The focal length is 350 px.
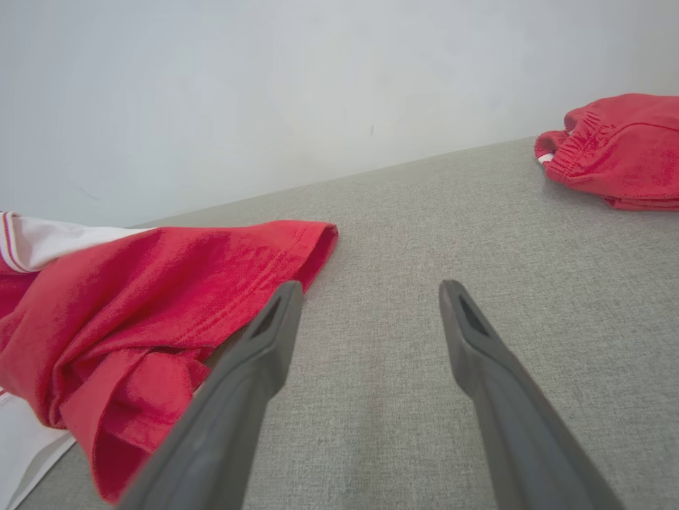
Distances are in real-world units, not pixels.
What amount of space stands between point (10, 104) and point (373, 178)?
0.639m

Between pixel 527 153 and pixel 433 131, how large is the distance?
0.737 ft

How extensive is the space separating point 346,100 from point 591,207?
38.6 cm

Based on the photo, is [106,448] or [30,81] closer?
[106,448]

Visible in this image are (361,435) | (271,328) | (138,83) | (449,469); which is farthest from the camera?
(138,83)

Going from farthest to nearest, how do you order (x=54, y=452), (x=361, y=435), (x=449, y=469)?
(x=54, y=452) → (x=361, y=435) → (x=449, y=469)

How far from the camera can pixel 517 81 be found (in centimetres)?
45.0

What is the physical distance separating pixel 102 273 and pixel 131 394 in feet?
0.236

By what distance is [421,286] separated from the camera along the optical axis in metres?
0.212

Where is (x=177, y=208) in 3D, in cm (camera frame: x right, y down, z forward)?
(-29.7, -8.5, 67.6)

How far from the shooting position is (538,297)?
178mm

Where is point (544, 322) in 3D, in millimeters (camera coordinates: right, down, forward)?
(104, 35, 166)

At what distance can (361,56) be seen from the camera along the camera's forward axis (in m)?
0.470

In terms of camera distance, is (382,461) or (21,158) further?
(21,158)

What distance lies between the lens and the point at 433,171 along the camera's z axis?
1.122ft

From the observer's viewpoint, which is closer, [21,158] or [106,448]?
[106,448]

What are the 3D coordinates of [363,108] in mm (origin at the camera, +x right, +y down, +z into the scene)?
(36, -216, 513)

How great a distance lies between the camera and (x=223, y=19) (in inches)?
18.55

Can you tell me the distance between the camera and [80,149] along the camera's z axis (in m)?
0.633

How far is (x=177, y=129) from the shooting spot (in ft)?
1.905

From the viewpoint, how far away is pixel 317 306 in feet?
0.753

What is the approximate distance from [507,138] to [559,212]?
328 millimetres

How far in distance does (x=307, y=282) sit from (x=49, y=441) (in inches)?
7.13
